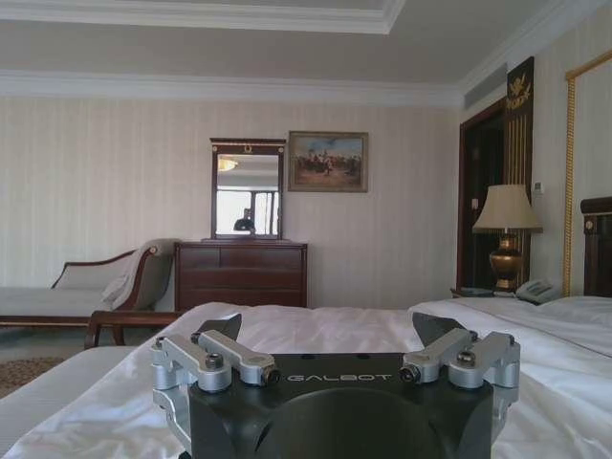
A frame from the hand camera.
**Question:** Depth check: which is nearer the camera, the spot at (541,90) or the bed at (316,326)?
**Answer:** the bed at (316,326)

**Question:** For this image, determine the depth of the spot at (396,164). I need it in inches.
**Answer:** 144.8 inches

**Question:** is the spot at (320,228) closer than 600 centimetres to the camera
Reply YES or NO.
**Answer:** YES

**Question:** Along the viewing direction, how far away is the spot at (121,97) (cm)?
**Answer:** 351.8 centimetres

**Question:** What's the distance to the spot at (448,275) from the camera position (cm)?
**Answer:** 370.5 centimetres

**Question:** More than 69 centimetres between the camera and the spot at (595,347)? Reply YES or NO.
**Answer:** YES

